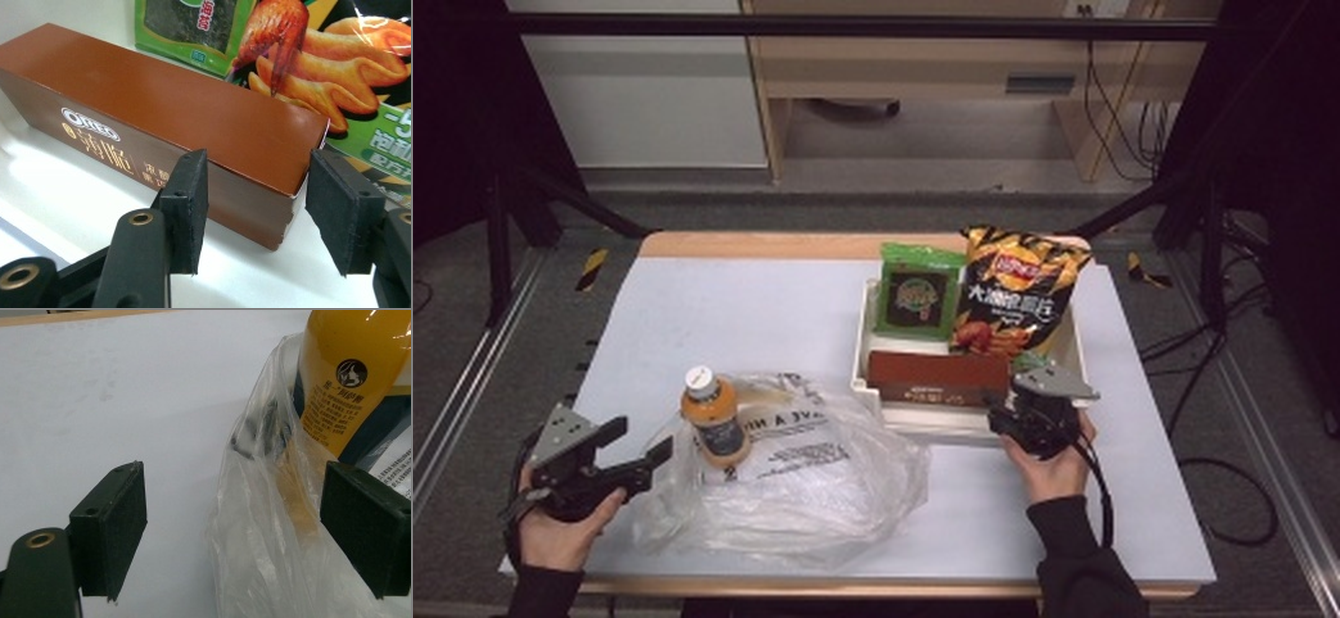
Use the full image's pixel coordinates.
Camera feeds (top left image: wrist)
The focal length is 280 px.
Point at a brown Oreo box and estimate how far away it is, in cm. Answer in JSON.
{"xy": [156, 109], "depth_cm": 13.0}
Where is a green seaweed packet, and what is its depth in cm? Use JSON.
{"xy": [181, 24], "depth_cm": 21.8}
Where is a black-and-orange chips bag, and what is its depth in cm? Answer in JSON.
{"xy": [400, 82], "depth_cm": 11.4}
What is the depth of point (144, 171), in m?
0.147
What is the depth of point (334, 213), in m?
0.080
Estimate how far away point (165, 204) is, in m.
0.069
